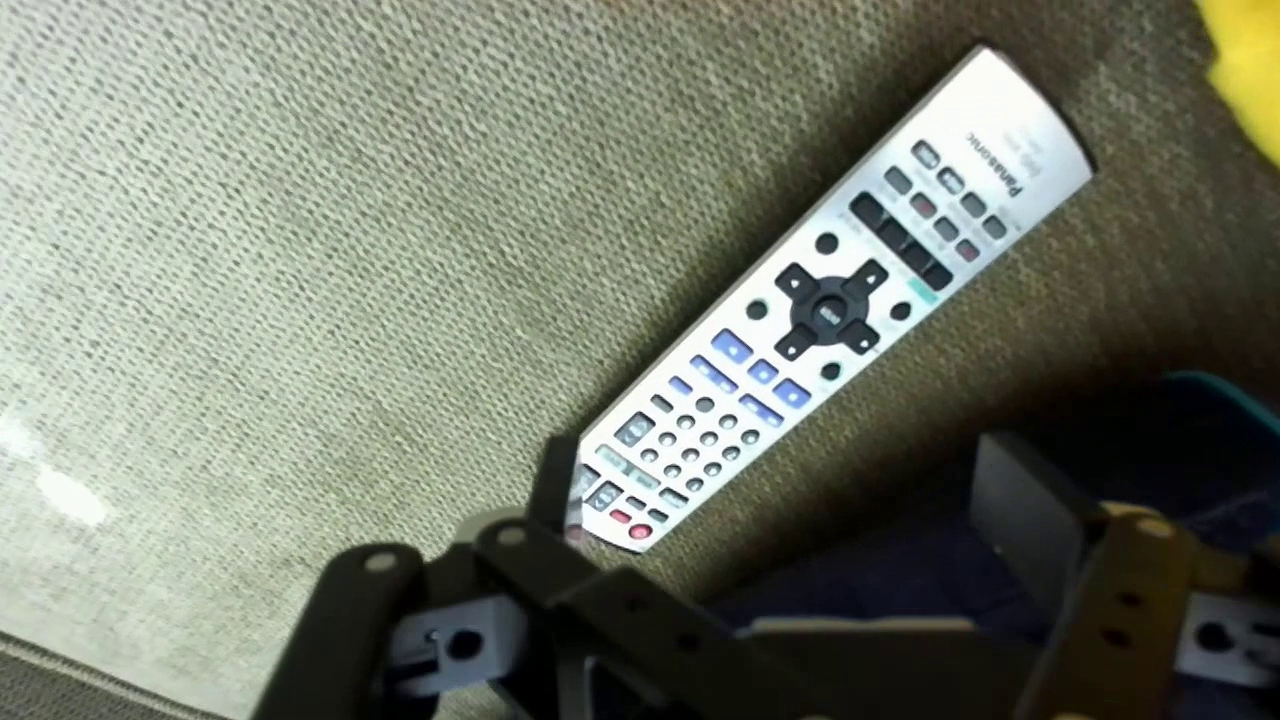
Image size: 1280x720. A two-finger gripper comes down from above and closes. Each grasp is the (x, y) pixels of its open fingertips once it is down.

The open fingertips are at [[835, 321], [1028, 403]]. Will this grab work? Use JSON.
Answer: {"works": false, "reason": "finger_hits_object"}

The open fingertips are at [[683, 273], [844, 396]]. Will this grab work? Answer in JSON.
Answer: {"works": true}

